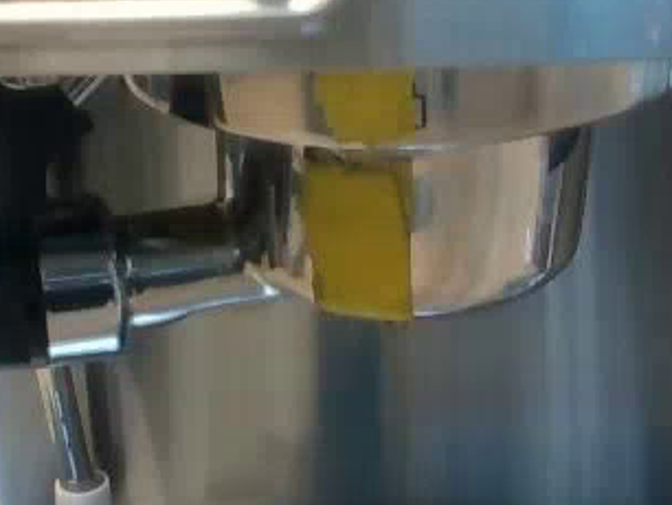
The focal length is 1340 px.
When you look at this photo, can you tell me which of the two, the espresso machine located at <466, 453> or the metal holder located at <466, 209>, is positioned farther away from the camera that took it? the espresso machine
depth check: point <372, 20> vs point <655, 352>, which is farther point <655, 352>
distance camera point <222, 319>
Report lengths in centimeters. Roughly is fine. 30 centimeters
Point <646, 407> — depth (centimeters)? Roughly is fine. 30 centimeters
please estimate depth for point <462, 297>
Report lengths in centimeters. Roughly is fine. 21 centimeters
